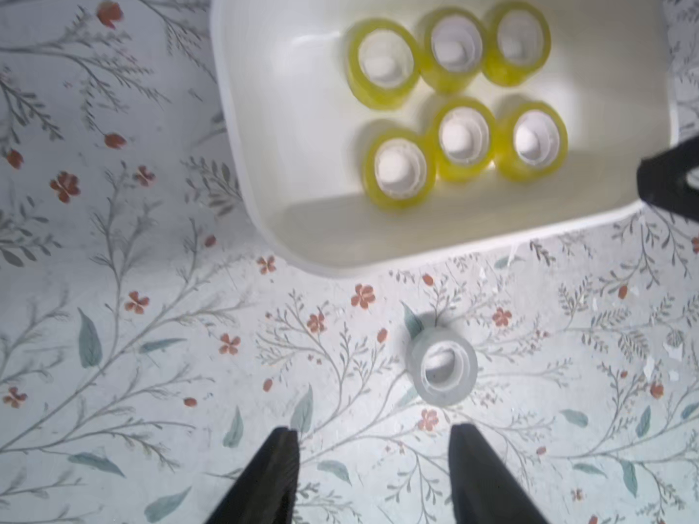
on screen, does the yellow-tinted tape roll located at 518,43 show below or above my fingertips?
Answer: In the image, the yellow-tinted tape roll located at 518,43 is above the fingertips.
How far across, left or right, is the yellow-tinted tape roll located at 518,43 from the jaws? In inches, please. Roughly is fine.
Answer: Measured sideways from the fingers, the position of the yellow-tinted tape roll located at 518,43 is 4in to the right.
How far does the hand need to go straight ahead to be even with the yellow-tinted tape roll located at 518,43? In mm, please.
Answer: The fingertips would come level with the yellow-tinted tape roll located at 518,43 after a forward move of 207mm.
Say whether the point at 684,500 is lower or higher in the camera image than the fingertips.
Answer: In the camera image, the point at 684,500 appears lower than the fingertips.
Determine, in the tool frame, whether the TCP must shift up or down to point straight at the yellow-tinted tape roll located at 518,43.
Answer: In the gripper's frame, pointing straight at the yellow-tinted tape roll located at 518,43 requires the gripper to move up.
